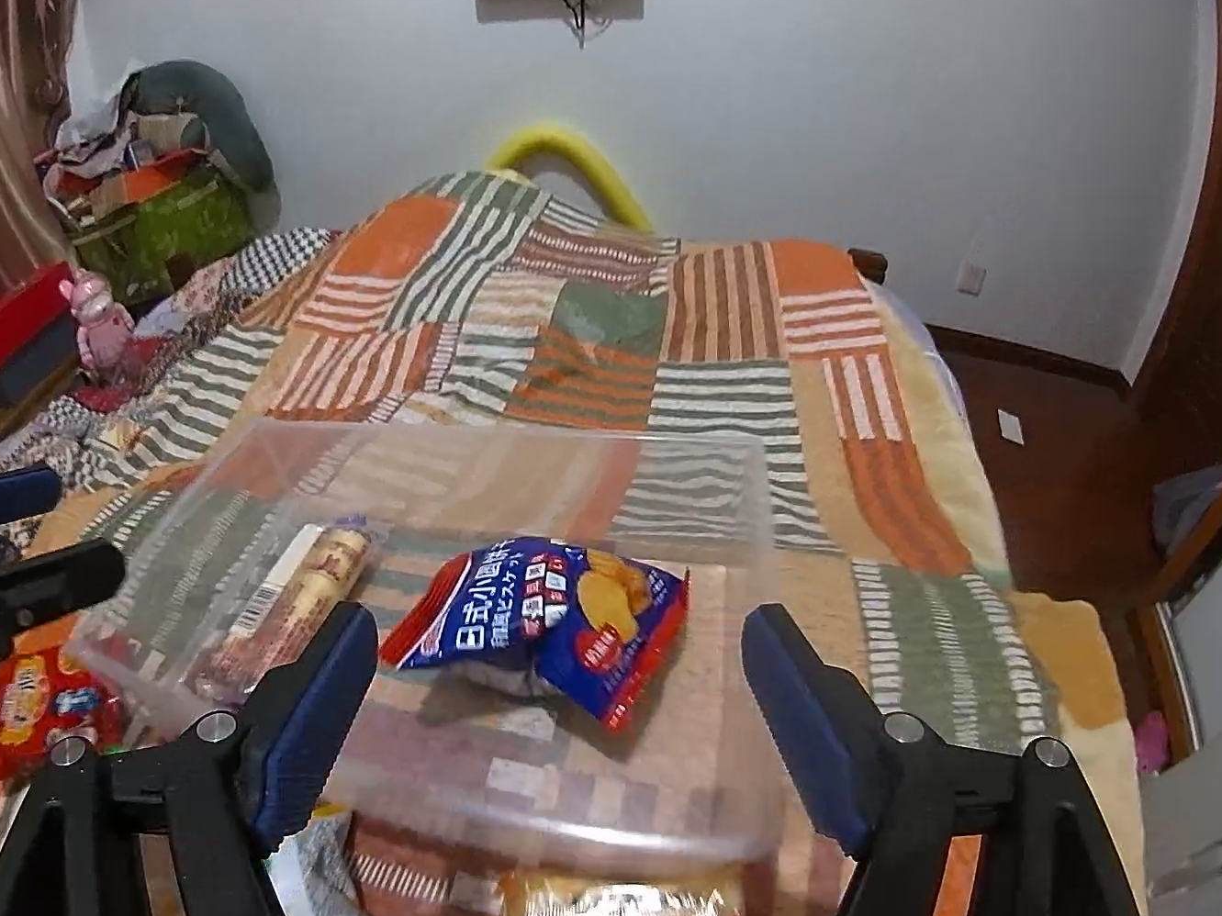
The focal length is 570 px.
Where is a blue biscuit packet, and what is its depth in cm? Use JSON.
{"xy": [585, 621], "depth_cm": 18.9}
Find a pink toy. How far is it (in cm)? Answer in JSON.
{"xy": [106, 327], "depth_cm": 80.0}
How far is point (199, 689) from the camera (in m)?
0.201
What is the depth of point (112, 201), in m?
1.028
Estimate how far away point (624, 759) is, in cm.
19.1
